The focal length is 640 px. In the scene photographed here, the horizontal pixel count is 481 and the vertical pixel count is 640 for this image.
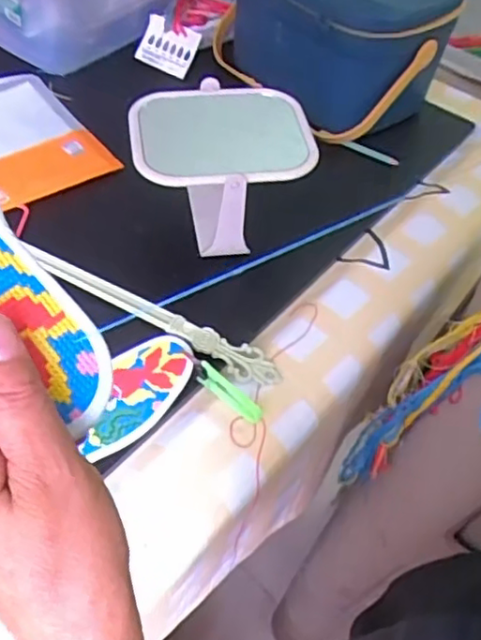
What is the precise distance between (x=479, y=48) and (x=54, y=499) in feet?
5.92

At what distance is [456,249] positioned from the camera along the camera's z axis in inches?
28.47

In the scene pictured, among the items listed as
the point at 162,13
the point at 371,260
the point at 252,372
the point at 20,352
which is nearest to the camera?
the point at 20,352

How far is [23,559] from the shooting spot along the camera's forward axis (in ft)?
0.62

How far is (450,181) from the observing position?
2.627 feet

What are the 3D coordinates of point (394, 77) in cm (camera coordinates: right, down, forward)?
(18.9, -29.9, 80.5)

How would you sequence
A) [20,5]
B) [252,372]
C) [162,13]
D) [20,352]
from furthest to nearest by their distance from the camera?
[162,13] > [20,5] > [252,372] > [20,352]

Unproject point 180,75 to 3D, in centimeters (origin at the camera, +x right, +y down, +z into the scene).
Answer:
(-8.2, -33.1, 86.4)

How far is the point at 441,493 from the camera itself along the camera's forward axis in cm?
64.0

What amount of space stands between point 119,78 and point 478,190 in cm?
48.0

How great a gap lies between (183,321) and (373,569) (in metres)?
0.39

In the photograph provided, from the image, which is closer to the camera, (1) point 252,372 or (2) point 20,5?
(1) point 252,372

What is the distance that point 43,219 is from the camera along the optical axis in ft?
2.22

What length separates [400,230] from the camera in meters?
0.72

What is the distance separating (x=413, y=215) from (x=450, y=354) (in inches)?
8.86

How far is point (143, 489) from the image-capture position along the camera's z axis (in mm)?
504

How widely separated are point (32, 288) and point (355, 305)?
448 millimetres

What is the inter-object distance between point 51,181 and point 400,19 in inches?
16.62

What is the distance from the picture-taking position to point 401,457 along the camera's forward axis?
26.08 inches

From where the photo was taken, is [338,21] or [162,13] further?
[162,13]

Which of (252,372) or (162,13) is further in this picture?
(162,13)

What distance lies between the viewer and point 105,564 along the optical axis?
201 mm

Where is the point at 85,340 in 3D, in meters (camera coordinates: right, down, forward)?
(-0.060, 0.008, 0.242)
